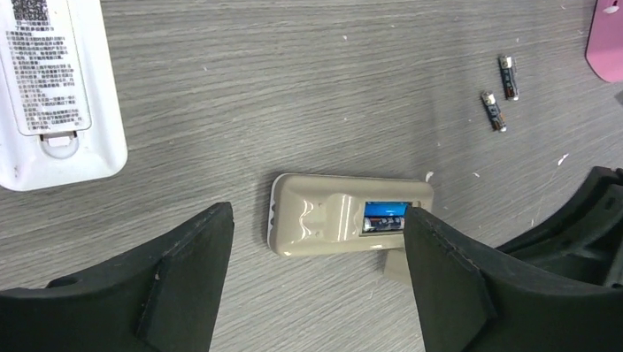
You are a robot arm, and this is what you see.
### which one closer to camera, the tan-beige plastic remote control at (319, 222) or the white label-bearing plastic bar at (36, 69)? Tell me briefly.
Looks like the white label-bearing plastic bar.

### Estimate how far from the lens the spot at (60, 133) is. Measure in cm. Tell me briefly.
15.6 centimetres.

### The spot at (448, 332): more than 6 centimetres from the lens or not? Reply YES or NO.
YES.

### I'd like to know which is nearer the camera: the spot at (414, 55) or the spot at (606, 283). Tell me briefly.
The spot at (606, 283), it seems.

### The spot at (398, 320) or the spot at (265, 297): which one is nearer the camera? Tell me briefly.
Closer: the spot at (265, 297)

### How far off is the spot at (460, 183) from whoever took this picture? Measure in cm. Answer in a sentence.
The spot at (460, 183) sits about 33.2 centimetres away.

